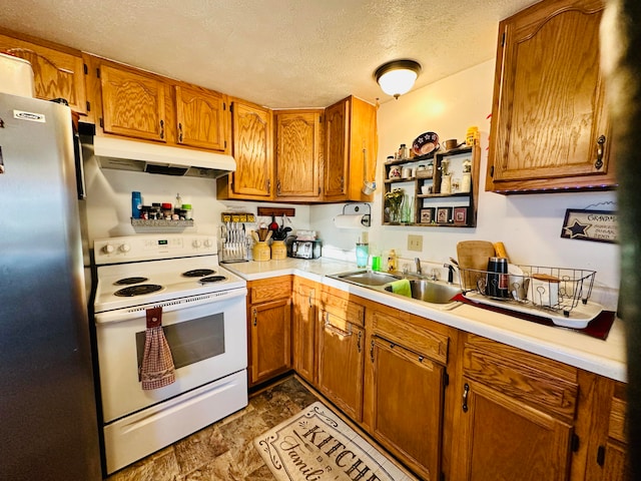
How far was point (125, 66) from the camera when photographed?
1.69m

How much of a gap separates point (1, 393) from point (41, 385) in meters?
0.10

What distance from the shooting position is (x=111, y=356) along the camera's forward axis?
1.37m

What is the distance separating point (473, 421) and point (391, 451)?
22.0 inches

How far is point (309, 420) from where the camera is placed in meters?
1.78

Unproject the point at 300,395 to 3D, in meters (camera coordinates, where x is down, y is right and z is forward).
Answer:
(1.11, -0.14, 2.02)

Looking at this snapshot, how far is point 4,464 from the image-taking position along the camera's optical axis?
1.01 meters

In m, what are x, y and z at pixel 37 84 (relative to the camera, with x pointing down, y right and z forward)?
(-0.79, -1.44, 1.43)

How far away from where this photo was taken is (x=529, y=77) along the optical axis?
4.00 feet

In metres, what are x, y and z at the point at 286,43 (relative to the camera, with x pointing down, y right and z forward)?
(-1.04, -0.18, 1.48)

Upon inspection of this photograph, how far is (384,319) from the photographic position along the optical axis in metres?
1.50

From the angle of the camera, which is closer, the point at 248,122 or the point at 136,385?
the point at 136,385

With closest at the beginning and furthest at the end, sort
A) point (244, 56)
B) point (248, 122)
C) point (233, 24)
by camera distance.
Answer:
1. point (233, 24)
2. point (244, 56)
3. point (248, 122)

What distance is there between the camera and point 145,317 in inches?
56.6

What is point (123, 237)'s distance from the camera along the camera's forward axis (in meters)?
1.82

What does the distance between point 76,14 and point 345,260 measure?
7.11 feet

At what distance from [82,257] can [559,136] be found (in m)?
2.04

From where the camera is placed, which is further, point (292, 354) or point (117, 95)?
point (292, 354)

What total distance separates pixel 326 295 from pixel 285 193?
96 cm

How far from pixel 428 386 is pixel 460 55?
173cm

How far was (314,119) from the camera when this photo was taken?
2293 millimetres

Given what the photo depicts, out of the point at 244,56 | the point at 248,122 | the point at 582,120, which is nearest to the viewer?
the point at 582,120

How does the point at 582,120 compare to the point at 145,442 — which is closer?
the point at 582,120
